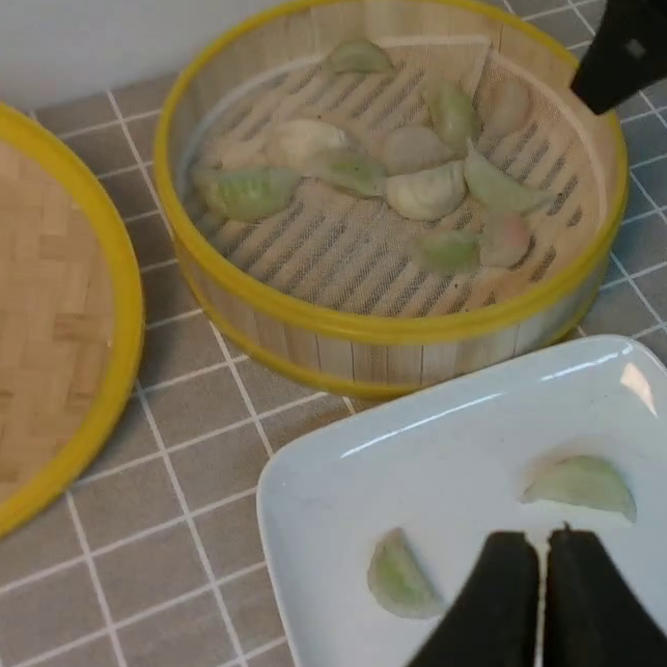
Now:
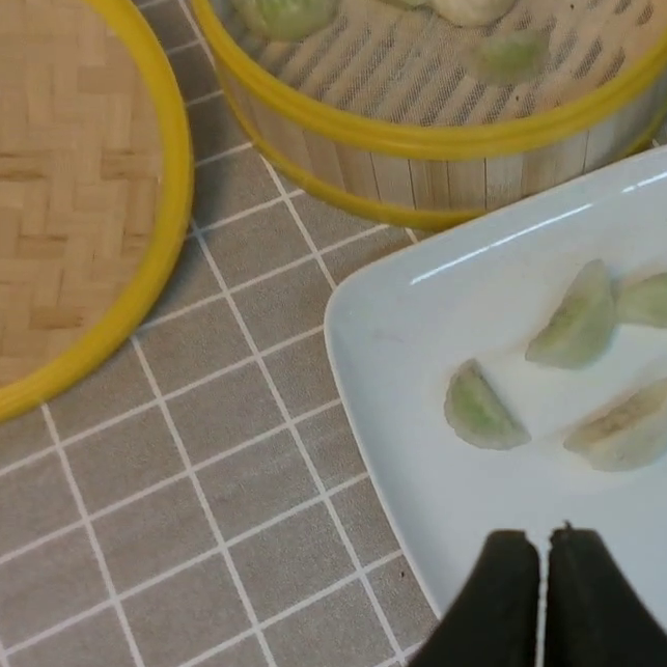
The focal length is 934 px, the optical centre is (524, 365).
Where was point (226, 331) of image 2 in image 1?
[160, 490]
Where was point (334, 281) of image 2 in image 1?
[270, 447]
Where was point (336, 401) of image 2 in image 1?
[261, 564]
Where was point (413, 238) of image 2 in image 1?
[350, 408]
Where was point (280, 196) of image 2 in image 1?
[225, 361]
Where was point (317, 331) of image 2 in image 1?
[250, 493]
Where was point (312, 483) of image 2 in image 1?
[230, 646]
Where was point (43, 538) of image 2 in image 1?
out of view
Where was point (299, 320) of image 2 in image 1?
[233, 481]
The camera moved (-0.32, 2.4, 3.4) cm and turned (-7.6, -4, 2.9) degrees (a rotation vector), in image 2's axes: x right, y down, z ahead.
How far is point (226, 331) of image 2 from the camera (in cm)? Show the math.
In image 1: (160, 490)
Lens distortion: small
With the camera's turn undone = (160, 490) rotated by (7.6, 4, -2.9) degrees = (240, 380)
Disparity in y = 380 − 331 = 49 px
Pixels from centre = 380 − 365 = 15 px
Depth = (focal length × move down − pixels from centre × move ahead) ÷ disparity = (934 × 2.4 − 15 × 3.4) ÷ 49 = (2241.6 − 51) ÷ 49 = 2190.6 ÷ 49 = 44.7 cm
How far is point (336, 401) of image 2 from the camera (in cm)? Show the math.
In image 1: (261, 564)
Lens distortion: small
With the camera's turn undone = (261, 564) rotated by (7.6, 4, -2.9) degrees = (341, 446)
Disparity in y = 446 − 401 = 45 px
Pixels from centre = 446 − 365 = 81 px
Depth = (focal length × move down − pixels from centre × move ahead) ÷ disparity = (934 × 2.4 − 81 × 3.4) ÷ 45 = (2241.6 − 275.4) ÷ 45 = 1966.2 ÷ 45 = 43.7 cm
